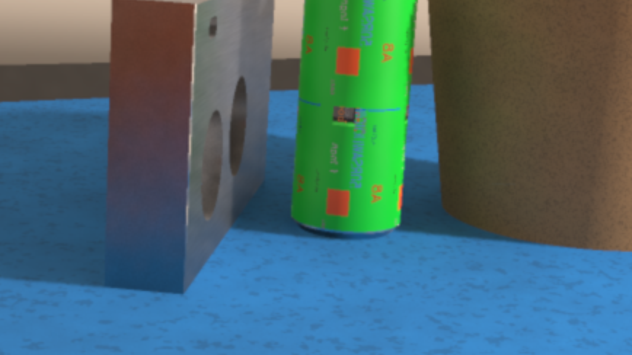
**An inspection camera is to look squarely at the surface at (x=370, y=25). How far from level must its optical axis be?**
Approx. 0°.

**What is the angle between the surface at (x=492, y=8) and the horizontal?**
Approx. 82°.

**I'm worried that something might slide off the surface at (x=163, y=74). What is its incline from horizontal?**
Approx. 90°.

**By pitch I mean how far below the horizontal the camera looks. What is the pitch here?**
Approx. 13°.

